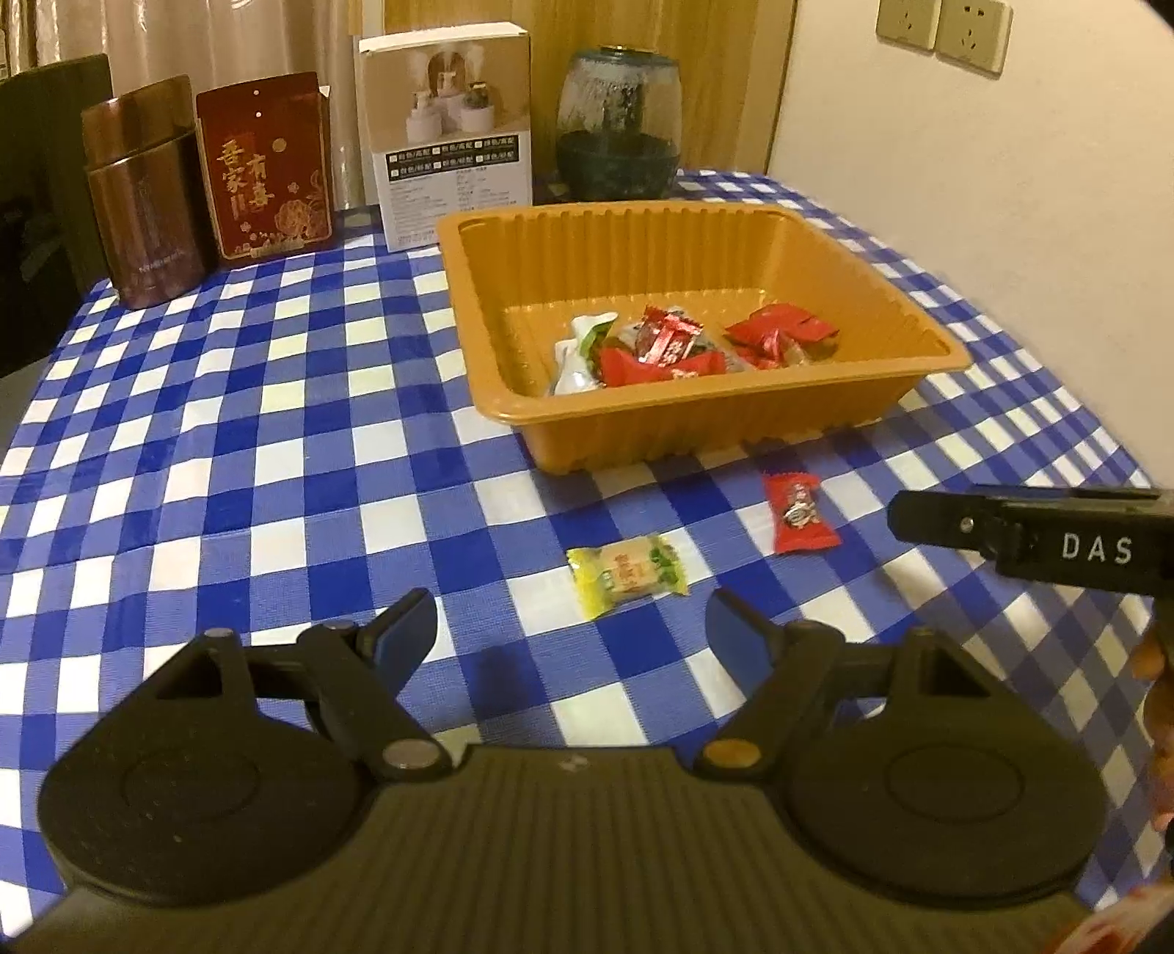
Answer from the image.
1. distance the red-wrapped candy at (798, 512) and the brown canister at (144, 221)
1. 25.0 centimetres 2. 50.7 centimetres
2
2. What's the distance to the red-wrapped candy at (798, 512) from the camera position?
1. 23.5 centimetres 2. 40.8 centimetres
1
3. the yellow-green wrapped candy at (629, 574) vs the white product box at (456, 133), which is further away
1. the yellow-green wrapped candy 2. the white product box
2
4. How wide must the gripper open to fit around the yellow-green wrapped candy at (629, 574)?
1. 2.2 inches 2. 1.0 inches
2
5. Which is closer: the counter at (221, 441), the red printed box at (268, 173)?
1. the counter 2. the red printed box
1
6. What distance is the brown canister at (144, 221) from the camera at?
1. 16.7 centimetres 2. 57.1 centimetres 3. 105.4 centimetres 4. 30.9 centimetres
4
